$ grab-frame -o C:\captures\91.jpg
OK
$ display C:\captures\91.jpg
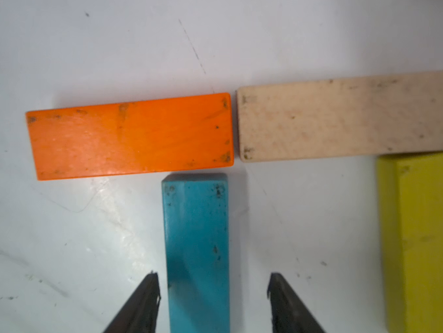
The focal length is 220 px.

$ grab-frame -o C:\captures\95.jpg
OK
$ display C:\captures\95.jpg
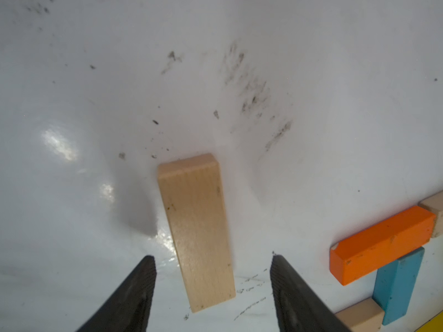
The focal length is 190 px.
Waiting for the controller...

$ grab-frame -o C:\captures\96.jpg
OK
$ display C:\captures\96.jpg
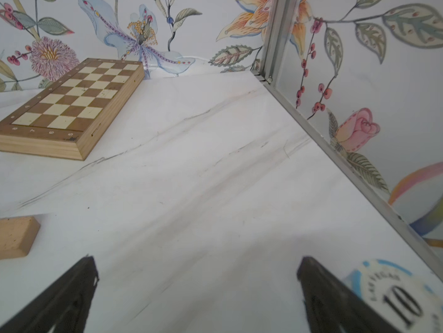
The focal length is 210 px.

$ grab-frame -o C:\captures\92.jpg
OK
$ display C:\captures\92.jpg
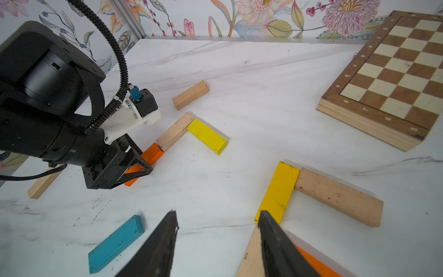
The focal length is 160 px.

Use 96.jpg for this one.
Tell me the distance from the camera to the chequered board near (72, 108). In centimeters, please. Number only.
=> 26.2
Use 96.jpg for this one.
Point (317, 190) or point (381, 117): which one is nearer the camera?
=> point (317, 190)
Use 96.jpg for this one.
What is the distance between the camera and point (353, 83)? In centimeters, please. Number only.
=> 33.0
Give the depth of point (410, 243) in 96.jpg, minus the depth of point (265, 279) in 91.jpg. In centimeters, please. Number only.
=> 10.3
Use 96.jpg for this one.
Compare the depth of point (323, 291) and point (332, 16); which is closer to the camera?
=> point (323, 291)
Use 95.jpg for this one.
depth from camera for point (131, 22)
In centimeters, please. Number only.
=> 7.0
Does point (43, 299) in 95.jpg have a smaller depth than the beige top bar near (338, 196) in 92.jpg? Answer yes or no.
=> yes
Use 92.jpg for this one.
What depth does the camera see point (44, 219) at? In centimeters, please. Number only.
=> 32.6
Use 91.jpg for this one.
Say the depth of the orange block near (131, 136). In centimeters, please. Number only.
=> 8.8
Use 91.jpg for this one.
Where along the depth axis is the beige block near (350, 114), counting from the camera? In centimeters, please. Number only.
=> 8.6
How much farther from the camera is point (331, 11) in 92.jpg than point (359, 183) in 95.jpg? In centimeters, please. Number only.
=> 20.5
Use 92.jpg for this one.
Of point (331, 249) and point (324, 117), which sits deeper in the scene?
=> point (324, 117)
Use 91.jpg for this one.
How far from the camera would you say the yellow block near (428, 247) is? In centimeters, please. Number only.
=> 9.9
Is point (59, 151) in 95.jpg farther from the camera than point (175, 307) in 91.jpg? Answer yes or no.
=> no
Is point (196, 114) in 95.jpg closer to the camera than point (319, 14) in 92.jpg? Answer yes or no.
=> yes
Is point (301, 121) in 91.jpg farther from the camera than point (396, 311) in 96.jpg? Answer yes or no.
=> no
